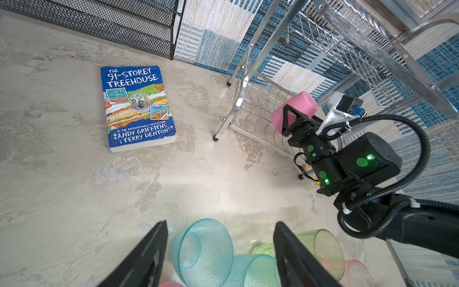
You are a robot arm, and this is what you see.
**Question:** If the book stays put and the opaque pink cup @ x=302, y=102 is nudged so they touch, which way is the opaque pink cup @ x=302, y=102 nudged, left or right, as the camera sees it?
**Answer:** Left

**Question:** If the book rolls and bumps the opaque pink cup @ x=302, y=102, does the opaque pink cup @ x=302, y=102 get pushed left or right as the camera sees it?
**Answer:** Right

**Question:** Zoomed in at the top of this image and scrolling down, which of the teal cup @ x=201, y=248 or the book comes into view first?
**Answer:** The book

